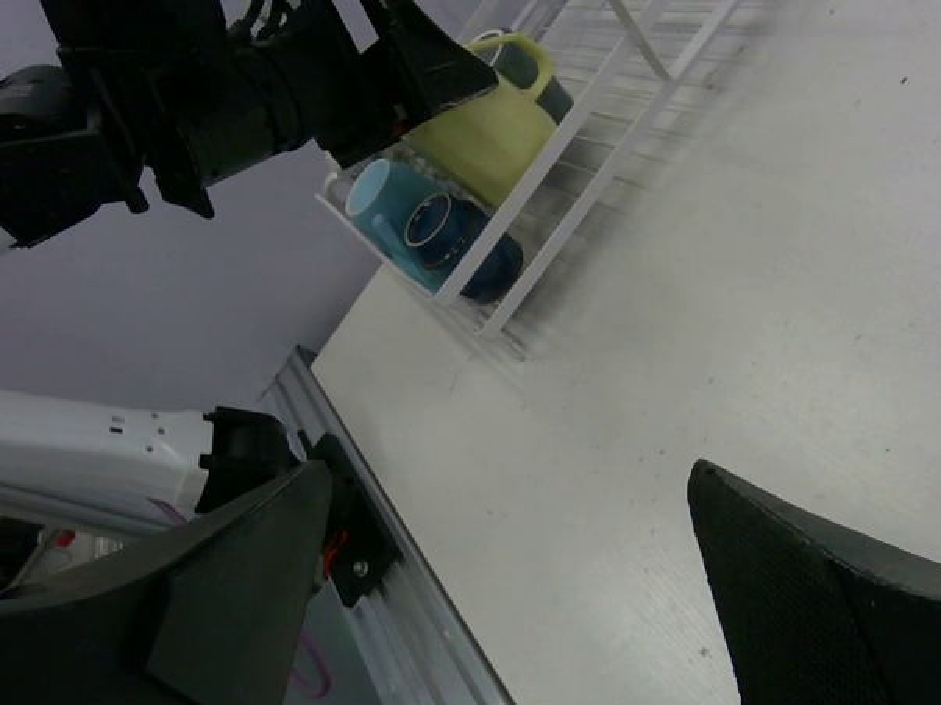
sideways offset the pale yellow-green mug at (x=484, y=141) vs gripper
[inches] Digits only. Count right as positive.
-0.7
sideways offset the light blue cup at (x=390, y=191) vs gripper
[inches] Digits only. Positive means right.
-3.8
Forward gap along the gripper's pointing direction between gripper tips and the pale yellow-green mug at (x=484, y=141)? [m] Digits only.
0.327
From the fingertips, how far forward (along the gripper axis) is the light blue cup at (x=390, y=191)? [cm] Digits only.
35.3
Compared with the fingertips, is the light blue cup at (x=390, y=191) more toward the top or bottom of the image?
top
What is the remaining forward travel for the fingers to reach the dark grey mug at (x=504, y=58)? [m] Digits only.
0.425
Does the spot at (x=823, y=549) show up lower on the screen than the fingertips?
yes
